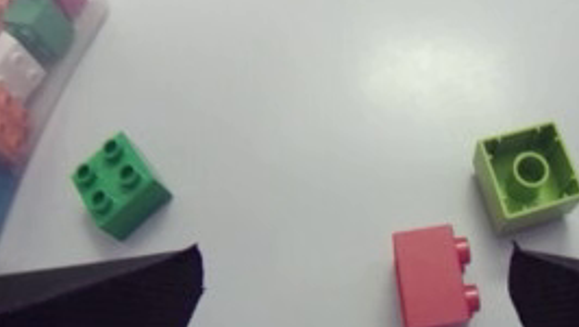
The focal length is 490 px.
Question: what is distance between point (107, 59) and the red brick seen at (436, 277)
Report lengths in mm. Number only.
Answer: 203

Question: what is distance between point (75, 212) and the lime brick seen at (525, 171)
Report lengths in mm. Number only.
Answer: 195

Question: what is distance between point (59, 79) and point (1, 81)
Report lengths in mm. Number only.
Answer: 43

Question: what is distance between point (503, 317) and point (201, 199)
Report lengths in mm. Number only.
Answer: 128

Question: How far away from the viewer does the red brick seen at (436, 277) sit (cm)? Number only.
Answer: 14.1

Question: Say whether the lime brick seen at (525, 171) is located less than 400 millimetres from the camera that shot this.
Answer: Yep.

